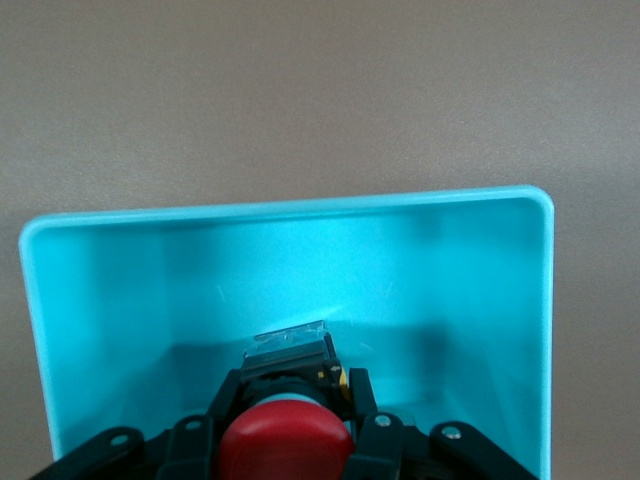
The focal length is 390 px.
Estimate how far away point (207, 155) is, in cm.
16.8
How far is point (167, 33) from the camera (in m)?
0.161
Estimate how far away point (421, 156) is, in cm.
17.0
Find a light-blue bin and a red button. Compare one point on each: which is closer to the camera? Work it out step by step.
Light-blue bin: at (429, 260), depth ≈ 17.5 cm
Red button: at (286, 448), depth ≈ 10.3 cm
Depths: 10.3 < 17.5
Closer: red button
